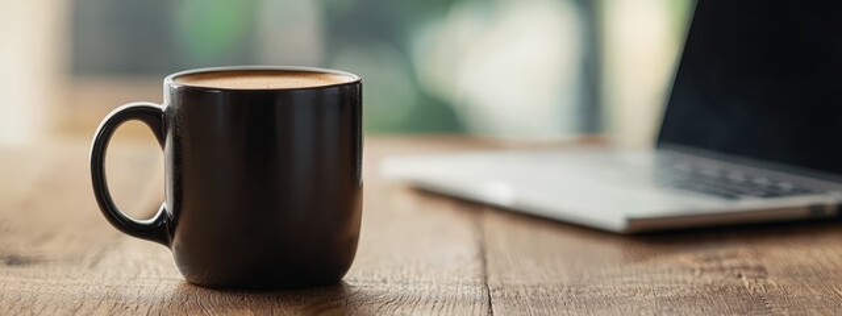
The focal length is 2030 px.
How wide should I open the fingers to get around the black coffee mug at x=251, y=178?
0.095 meters
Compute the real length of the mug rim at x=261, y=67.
0.086 meters
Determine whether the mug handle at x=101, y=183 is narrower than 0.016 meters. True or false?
False
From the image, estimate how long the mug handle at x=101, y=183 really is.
0.058 meters
